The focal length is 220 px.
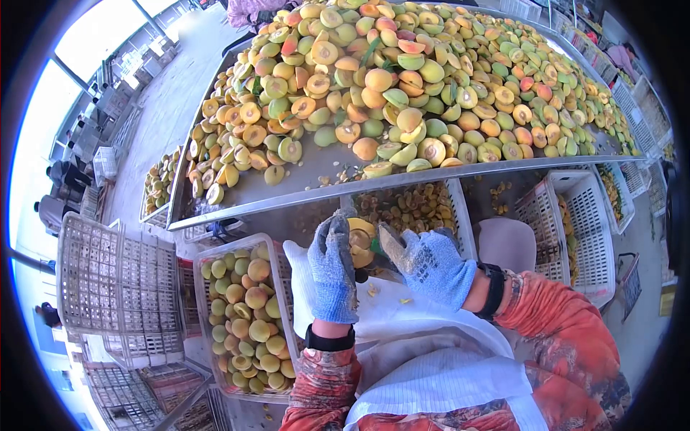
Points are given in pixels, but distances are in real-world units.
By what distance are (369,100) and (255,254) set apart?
1.814ft

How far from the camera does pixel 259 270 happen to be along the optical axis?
1.975 ft

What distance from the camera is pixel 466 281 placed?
0.740 feet

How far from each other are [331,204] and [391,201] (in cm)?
29.9

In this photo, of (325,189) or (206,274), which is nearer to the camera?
(325,189)

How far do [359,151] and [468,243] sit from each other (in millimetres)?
384

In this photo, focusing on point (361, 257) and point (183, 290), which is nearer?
point (361, 257)

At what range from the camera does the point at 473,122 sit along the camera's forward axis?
1.534 feet

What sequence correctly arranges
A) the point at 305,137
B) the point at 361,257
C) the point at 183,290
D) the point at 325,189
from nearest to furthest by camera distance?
the point at 361,257, the point at 325,189, the point at 305,137, the point at 183,290

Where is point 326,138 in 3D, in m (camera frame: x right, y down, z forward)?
(-0.054, -0.208, 0.528)

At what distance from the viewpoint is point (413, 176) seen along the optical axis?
0.428m

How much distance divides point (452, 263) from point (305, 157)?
1.472ft

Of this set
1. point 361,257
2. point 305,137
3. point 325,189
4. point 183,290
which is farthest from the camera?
point 183,290

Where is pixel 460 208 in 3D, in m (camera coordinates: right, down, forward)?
(0.328, -0.037, 0.585)

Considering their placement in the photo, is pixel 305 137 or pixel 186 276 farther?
pixel 186 276

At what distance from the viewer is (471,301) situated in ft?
0.732

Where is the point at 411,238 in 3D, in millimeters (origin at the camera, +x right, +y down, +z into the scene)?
(80, 21, 268)

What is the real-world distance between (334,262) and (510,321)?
0.244 meters

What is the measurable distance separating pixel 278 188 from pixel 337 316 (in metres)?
0.391

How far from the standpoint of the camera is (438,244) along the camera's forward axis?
246 mm

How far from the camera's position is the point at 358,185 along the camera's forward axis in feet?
1.450

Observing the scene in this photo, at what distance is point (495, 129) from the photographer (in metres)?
0.440

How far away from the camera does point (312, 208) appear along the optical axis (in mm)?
904
